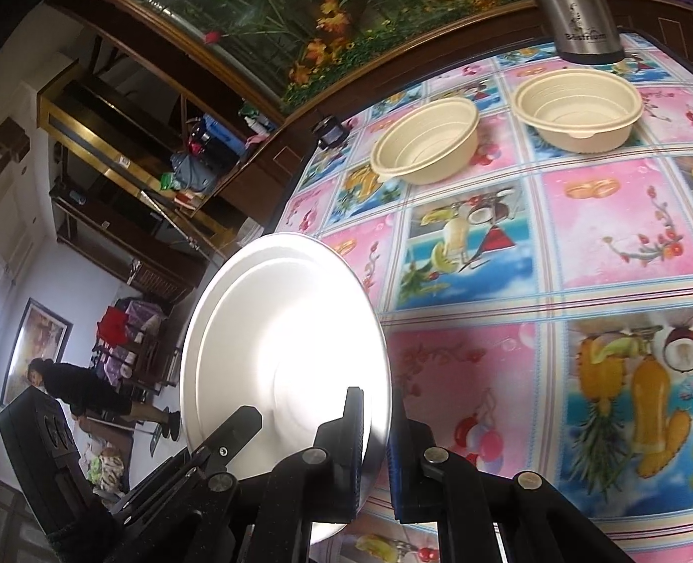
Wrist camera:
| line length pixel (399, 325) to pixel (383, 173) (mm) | 170 |
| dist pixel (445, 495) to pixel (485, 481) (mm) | 16 |
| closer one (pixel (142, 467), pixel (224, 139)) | pixel (224, 139) |
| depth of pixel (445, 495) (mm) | 57 |
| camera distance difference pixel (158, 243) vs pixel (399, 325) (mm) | 3129 |
